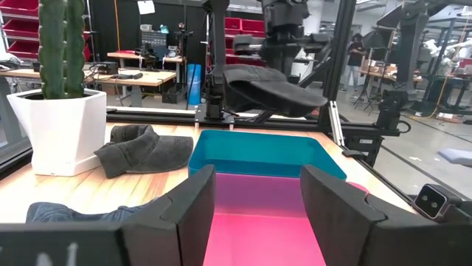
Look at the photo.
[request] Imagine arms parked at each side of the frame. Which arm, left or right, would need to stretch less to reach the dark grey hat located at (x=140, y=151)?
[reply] Left
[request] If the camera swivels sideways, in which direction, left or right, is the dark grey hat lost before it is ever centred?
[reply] Right
